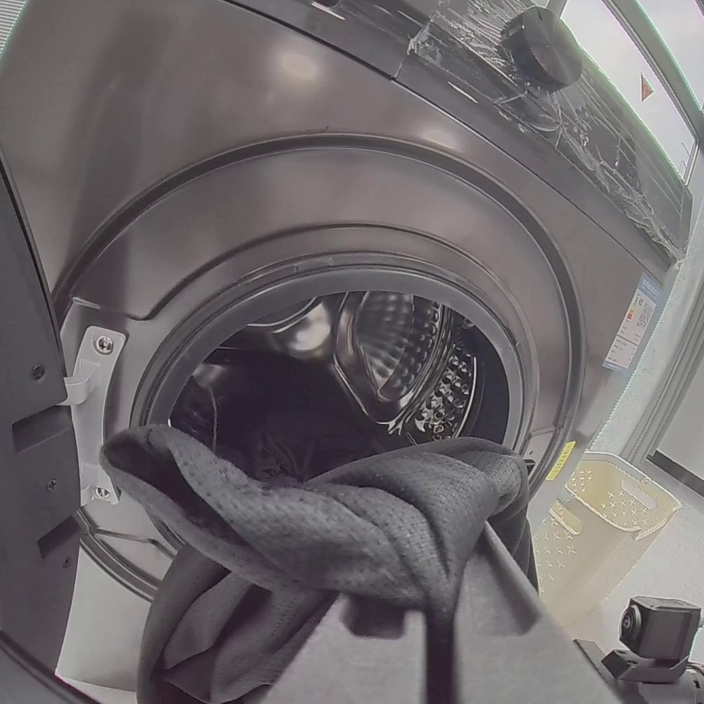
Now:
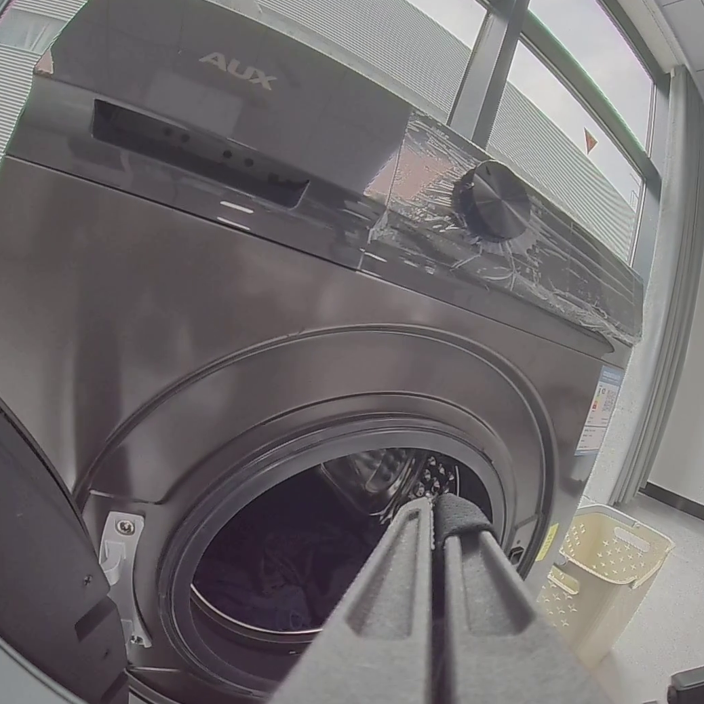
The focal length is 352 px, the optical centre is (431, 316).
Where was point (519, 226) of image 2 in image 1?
[569, 75]
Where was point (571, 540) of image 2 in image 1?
[577, 483]
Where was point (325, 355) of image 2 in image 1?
[348, 167]
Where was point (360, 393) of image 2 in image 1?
[382, 222]
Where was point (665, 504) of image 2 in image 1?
[671, 476]
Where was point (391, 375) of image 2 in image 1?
[418, 209]
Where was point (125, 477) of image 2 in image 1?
[113, 284]
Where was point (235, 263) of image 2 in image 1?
[267, 52]
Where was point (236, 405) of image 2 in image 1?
[244, 208]
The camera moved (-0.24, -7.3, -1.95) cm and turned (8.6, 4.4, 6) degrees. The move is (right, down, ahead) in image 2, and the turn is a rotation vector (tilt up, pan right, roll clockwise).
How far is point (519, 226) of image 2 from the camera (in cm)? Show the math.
Same point in image 1: (569, 75)
Lens distortion: too large to triangulate
Depth ≈ 25.5 cm
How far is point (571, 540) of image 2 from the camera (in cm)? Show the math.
Same point in image 1: (577, 483)
Lens distortion: too large to triangulate
Depth ≈ 82.9 cm
